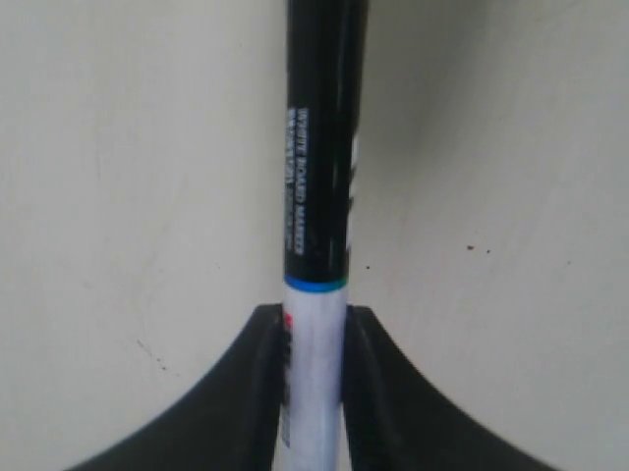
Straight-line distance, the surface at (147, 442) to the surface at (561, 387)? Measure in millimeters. 165 mm
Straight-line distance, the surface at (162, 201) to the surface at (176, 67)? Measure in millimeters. 46 mm
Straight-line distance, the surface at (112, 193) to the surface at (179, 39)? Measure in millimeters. 58 mm
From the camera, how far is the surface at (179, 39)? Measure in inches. 5.5 in
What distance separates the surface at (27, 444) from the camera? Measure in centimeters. 23.4 cm
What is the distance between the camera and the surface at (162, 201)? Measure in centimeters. 16.4 cm
